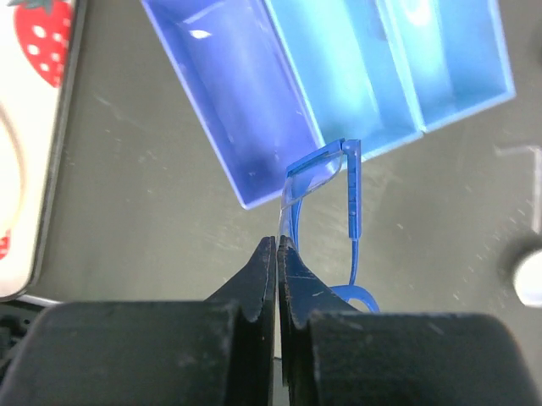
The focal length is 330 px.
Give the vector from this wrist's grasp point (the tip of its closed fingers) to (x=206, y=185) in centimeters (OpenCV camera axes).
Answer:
(-6.9, -3.7, 17.8)

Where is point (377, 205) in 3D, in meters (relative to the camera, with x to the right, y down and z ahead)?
(0.104, 0.002, 0.339)

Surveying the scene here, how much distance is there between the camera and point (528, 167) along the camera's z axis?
13.14 inches

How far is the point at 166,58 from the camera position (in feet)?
0.97

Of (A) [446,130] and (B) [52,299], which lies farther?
(B) [52,299]

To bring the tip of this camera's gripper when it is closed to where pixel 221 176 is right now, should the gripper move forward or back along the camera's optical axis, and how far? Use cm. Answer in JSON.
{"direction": "forward", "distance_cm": 17.7}

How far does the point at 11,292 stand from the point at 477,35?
19.40 inches

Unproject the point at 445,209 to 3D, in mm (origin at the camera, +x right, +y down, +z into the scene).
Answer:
(178, 6, 342)

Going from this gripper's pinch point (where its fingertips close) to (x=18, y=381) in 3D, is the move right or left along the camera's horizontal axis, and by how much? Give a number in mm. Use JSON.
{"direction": "left", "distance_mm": 24}

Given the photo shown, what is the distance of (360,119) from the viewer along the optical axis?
1.031 ft

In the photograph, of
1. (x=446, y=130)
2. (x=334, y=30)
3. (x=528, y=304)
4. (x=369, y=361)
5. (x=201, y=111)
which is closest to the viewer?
(x=369, y=361)

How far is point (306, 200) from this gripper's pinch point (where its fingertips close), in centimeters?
19.0

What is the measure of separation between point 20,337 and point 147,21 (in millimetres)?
351

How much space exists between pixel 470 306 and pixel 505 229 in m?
0.10

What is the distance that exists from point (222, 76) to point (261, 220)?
0.14 meters

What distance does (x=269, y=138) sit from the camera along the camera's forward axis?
12.37 inches

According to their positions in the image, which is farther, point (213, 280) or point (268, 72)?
point (213, 280)

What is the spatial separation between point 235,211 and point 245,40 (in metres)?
0.16

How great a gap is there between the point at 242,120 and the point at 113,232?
0.17m

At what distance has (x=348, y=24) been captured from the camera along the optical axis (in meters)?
0.29

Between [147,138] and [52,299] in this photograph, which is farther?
[52,299]

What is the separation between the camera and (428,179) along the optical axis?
0.33 meters

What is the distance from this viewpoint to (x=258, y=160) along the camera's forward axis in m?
0.32

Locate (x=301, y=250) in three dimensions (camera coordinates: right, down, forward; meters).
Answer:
(0.028, 0.050, 0.349)

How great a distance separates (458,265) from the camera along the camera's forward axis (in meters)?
0.36

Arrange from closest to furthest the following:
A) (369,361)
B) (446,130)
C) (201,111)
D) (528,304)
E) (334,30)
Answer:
(369,361)
(201,111)
(334,30)
(446,130)
(528,304)

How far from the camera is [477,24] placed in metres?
0.25
